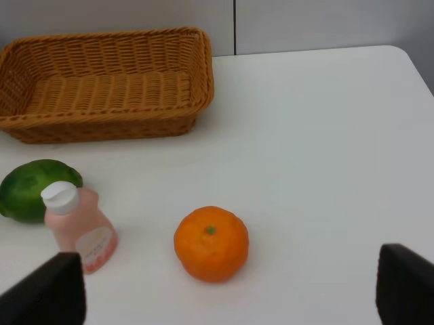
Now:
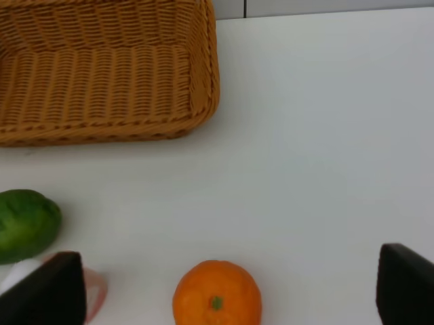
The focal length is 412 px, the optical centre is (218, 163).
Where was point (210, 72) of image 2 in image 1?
[206, 77]
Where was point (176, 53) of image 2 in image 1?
[179, 76]
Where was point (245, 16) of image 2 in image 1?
[235, 54]
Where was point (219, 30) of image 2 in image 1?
[215, 63]
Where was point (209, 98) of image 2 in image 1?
[206, 94]
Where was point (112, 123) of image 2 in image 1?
[127, 110]
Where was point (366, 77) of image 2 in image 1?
[333, 92]
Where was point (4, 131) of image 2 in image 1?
[40, 116]
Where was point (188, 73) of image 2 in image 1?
[189, 89]
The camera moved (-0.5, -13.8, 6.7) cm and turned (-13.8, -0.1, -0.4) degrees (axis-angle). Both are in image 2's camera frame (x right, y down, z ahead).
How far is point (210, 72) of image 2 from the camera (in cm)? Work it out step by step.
Same point in image 1: (206, 77)
Lens distortion: small
With the camera's turn undone = (206, 77) rotated by (13.8, 0.1, 0.4) degrees = (207, -34)
Disparity in y = -34 − 72 = -106 px
Pixels from centre = -34 − 163 = -197 px
Depth = (focal length × move down − pixels from centre × move ahead) ÷ disparity = (412 × (-13.8) − (-197) × 6.7) ÷ (-106) = (-5685.6 − (-1319.9)) ÷ (-106) = -4365.7 ÷ (-106) = 41.2 cm
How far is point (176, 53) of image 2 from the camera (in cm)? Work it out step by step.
Same point in image 1: (179, 76)
Lens distortion: small
With the camera's turn undone = (179, 76) rotated by (13.8, 0.1, 0.4) degrees = (177, -36)
Disparity in y = -36 − 53 = -89 px
Pixels from centre = -36 − 163 = -199 px
Depth = (focal length × move down − pixels from centre × move ahead) ÷ disparity = (412 × (-13.8) − (-199) × 6.7) ÷ (-89) = (-5685.6 − (-1333.3)) ÷ (-89) = -4352.3 ÷ (-89) = 48.9 cm
